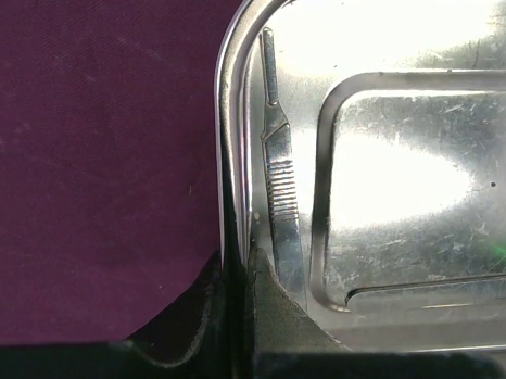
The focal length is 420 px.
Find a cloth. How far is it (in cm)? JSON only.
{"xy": [64, 113], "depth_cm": 13.3}
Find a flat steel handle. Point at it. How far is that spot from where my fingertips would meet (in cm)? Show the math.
Where the fingertips would meet: at (243, 251), depth ~ 14.8 cm
Flat steel handle: at (281, 178), depth ~ 14.8 cm
Forward = object depth - fingertip depth = 14.8 - 14.8 = 0.0 cm
Right of the fingertips ~ 1.3 cm
Down from the fingertips ~ -2.5 cm
Total distance = sqrt(forward**2 + right**2 + down**2) = sqrt(0.0**2 + 1.3**2 + (-2.5)**2) = 2.8 cm
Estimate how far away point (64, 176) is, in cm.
14.2
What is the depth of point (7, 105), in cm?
13.0
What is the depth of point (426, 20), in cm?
13.3
